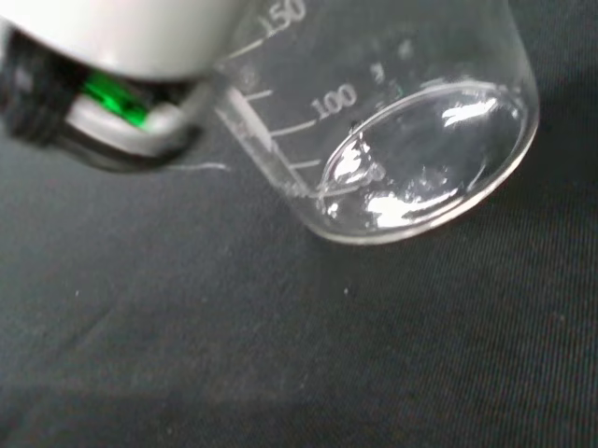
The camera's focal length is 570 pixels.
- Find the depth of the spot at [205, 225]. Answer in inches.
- About 7.3 inches.
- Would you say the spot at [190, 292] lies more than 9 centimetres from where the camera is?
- Yep.
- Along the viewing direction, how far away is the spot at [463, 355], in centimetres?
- About 10.1 centimetres.
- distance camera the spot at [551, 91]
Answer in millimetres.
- About 140 millimetres.
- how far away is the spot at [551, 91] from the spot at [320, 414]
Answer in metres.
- About 0.095 metres.
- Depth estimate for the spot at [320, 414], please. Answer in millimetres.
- About 109 millimetres.
